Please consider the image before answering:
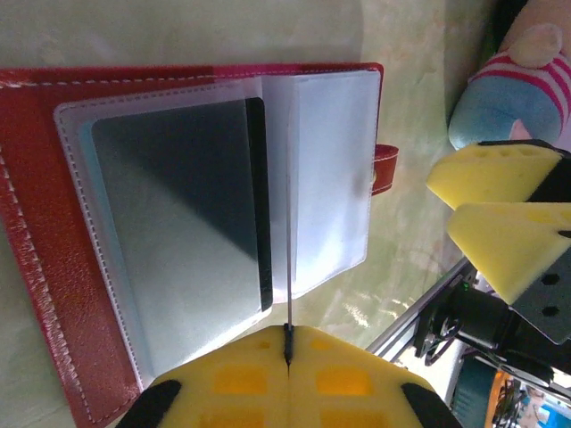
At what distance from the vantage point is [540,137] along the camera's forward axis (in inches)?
9.24

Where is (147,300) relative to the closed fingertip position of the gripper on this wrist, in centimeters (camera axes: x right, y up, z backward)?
(-4.5, 0.2, -1.6)

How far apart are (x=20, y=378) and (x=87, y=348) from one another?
0.055 feet

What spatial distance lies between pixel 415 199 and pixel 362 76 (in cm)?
15.9

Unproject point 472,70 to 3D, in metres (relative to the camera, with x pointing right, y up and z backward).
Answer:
(0.154, 0.118, -0.286)

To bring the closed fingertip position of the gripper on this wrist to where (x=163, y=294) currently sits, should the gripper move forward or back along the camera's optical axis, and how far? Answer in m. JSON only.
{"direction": "forward", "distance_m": 0.018}

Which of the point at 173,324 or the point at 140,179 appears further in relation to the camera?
the point at 173,324

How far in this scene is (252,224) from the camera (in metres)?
0.13

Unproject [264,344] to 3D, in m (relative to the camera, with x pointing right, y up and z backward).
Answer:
(-0.005, -0.030, -0.079)

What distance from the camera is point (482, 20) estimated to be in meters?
0.27

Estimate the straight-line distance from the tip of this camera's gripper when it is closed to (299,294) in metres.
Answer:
0.06

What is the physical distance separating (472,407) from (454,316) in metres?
0.46

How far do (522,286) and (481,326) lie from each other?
33.3 centimetres

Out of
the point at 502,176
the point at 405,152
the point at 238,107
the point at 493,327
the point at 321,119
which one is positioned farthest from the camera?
the point at 493,327

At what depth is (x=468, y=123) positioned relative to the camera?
0.25 m

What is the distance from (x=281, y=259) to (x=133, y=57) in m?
0.09

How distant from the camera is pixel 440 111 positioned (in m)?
0.26

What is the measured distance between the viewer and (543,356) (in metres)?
0.37

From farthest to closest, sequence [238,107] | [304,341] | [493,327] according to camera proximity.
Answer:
[493,327], [238,107], [304,341]

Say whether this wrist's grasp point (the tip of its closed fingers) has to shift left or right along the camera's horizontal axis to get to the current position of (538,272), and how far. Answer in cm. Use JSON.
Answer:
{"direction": "right", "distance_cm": 9.5}

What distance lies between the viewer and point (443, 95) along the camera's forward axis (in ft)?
0.84

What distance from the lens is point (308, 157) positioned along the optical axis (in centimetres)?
13.5

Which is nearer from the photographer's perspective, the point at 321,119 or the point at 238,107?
the point at 238,107

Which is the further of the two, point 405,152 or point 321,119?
point 405,152

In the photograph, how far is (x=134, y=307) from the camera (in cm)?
10.8

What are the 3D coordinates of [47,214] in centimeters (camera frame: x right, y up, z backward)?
(-5.6, 0.0, -8.2)

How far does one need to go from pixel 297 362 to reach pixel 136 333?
66 mm
